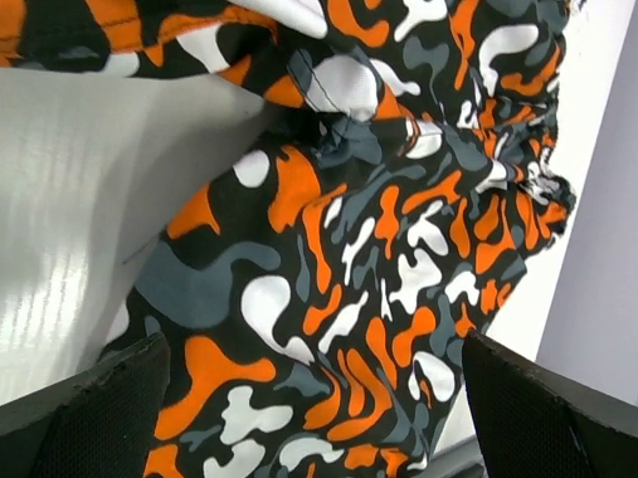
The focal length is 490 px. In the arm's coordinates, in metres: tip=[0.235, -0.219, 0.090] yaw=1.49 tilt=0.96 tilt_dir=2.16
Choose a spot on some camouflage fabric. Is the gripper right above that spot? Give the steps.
Camouflage fabric: pixel (340, 267)
Where the gripper would land: (220, 301)
Gap right in the image ≈ 0.097 m
Gap up in the image ≈ -0.016 m (measured parallel to the ground, though from here the point appears above the landing spot)
Image right, in the arm's axes = (cos(yaw), sin(yaw)) = (cos(1.49), sin(1.49)) = (0.081, 0.997)
Image up, in the arm's axes = (-sin(yaw), cos(yaw)) = (-0.997, 0.081)
Move = gap right × image right + gap up × image up = 0.097 × (0.081, 0.997) + (-0.016) × (-0.997, 0.081) = (0.024, 0.095) m
Target = tip + move = (0.235, -0.219) + (0.024, 0.095) = (0.259, -0.124) m
Distance to move = √(0.024² + 0.095²) = 0.098 m
Lined up (within 0.02 m)? 0.098 ≥ 0.02, so no
